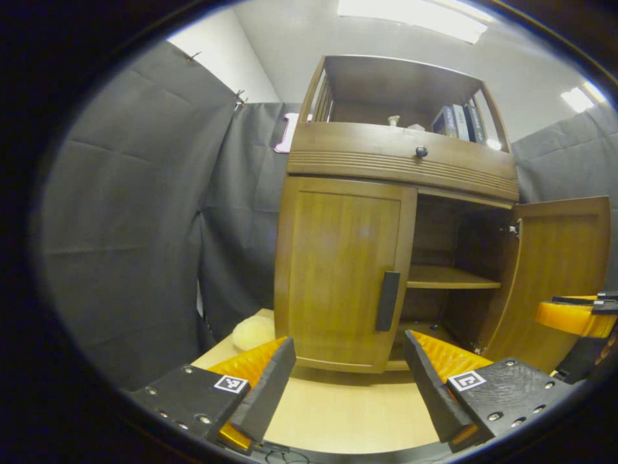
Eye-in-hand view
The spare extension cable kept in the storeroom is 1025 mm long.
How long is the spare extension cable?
1025 mm

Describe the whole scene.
A brown wooden cabinet stands on a light wooden surface, with dark curtains hanging around it. Its right door is open, showing a shelf inside, while the left door is shut and some books stand in the open top section. Black and orange gripper fingers reach in from the bottom of the view.

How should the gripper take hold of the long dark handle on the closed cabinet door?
Grip its sides, then pull gently.

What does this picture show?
It shows a wooden cabinet with one door open, seen through a wide-angle camera above a gripper's black and orange fingers.

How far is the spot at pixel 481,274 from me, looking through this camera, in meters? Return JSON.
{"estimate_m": 0.460}

